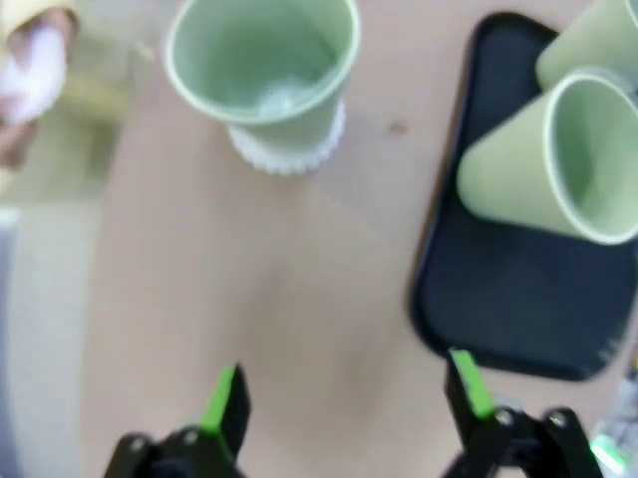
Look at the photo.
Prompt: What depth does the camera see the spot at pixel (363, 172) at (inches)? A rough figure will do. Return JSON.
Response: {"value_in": 12}

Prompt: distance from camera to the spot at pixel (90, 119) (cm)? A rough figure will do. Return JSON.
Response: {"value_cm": 43}

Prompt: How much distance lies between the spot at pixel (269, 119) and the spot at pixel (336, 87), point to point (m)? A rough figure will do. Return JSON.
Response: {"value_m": 0.03}

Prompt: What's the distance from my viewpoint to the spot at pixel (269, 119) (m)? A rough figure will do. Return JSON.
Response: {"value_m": 0.14}

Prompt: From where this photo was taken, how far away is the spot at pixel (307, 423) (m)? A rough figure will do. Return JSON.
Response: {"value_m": 0.31}

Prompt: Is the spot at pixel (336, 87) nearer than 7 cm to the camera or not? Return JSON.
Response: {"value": false}

